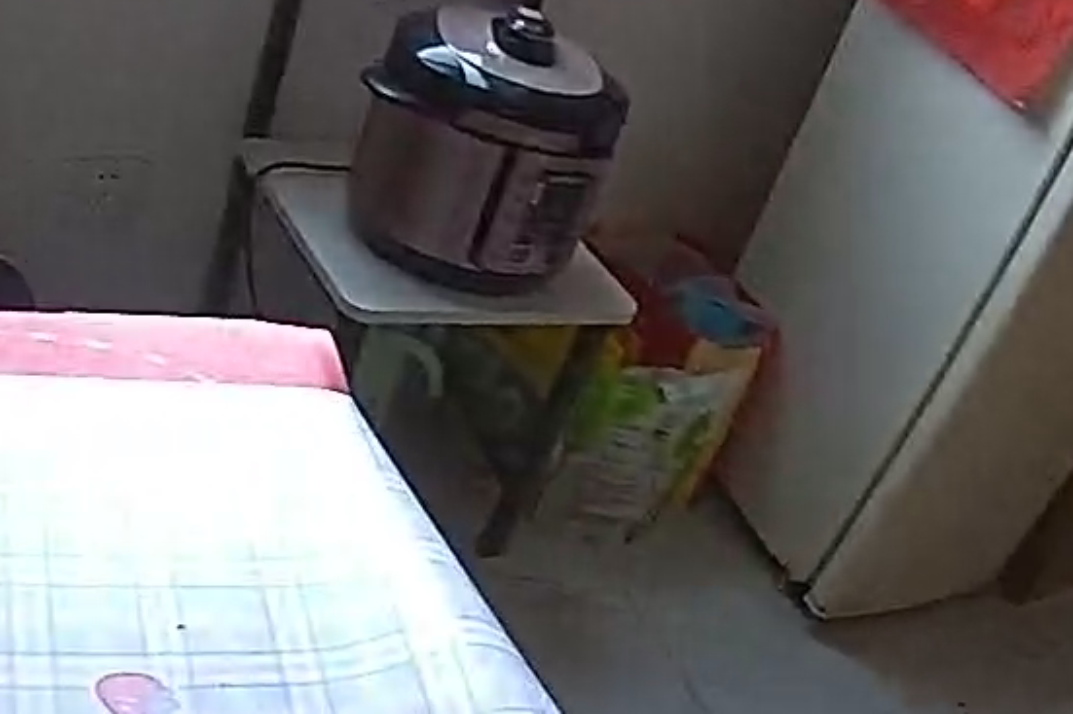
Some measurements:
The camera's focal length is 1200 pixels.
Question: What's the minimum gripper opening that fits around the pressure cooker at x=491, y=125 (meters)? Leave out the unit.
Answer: 0.26

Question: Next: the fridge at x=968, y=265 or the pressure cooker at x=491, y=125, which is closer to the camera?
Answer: pressure cooker

